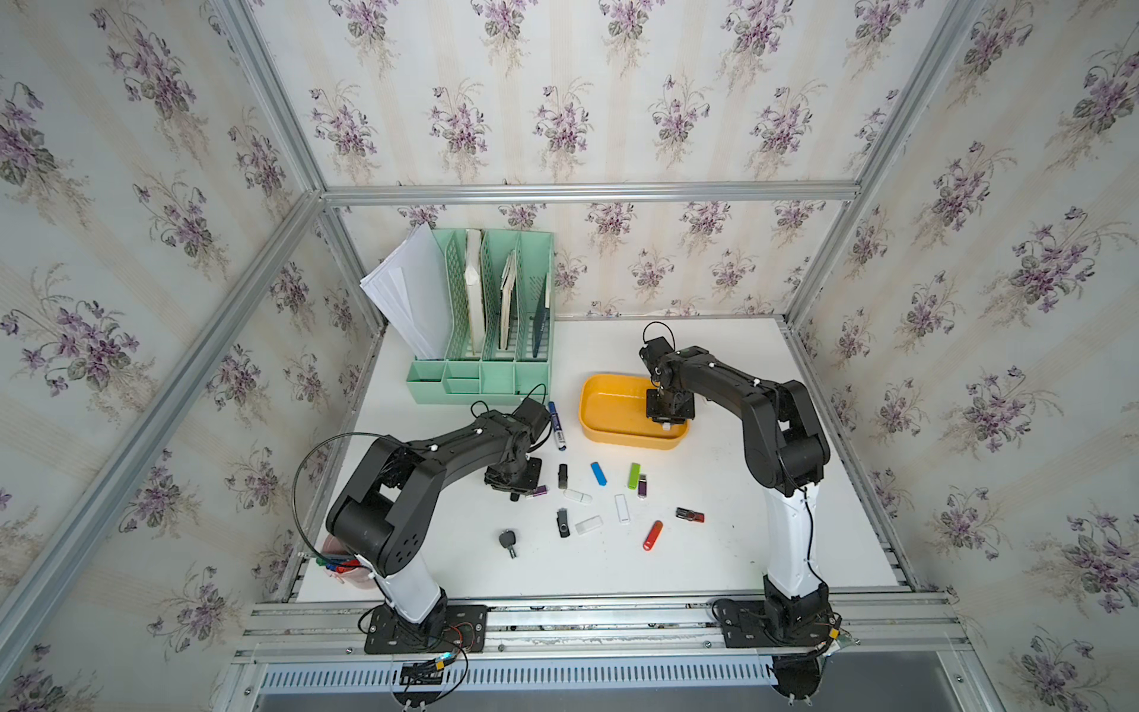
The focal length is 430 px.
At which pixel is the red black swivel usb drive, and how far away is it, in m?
(680, 512), 0.876 m
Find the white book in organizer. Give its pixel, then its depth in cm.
(476, 295), 98.0 cm
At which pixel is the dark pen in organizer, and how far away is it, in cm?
(535, 348), 112.2 cm
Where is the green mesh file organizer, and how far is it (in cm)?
(499, 291), 100.0 cm
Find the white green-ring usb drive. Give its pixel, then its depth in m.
(577, 496), 0.902 m
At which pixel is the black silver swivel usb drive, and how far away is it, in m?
(562, 516), 0.878 m
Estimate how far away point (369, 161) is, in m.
0.93
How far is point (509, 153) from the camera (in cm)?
92.9
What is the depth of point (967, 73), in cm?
74.2
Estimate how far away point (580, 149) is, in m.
0.93
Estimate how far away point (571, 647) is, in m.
0.74
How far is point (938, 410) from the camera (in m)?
0.80
